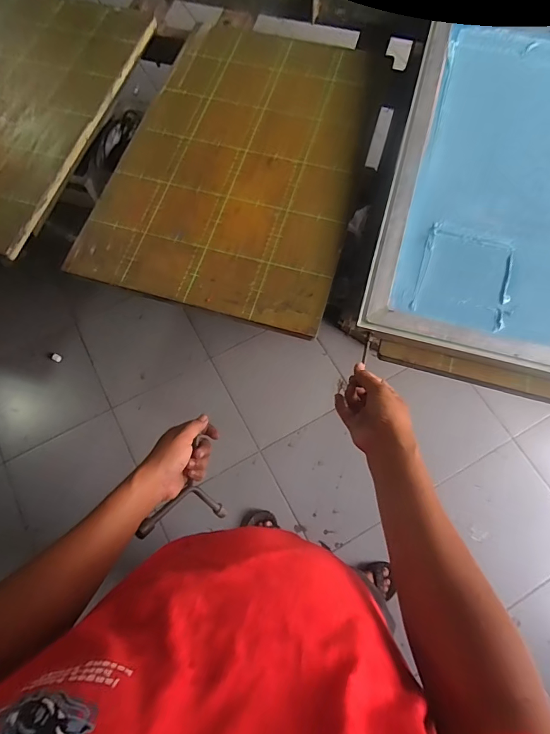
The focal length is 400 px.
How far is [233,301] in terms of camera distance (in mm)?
583

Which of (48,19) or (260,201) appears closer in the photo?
(260,201)

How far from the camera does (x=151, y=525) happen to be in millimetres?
487

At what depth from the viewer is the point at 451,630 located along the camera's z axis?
0.32 meters

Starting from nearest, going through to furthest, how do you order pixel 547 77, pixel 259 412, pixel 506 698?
1. pixel 506 698
2. pixel 547 77
3. pixel 259 412

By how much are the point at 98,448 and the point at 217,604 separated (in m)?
1.35

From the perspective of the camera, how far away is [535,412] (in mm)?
1472

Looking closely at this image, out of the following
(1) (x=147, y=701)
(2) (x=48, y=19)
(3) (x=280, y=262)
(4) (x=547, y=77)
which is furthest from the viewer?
(2) (x=48, y=19)

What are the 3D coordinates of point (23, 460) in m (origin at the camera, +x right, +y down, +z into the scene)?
(-0.905, 0.336, 1.451)

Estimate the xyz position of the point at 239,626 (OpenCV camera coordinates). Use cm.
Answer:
(-2.4, 17.2, 26.8)

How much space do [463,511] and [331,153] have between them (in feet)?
3.89

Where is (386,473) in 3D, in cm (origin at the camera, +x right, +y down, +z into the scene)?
(12.2, 11.6, 44.1)

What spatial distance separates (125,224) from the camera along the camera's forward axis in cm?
63.1

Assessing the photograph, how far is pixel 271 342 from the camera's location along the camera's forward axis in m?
1.52

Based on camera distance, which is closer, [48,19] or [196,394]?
[48,19]

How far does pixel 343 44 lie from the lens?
0.77 metres

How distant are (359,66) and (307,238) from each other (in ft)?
1.24

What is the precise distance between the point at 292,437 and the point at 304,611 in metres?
1.14

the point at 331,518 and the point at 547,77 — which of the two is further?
the point at 331,518

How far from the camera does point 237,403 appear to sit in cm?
150.6

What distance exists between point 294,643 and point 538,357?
1.503 feet

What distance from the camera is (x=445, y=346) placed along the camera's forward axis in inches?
21.50

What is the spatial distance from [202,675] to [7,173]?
2.558 ft
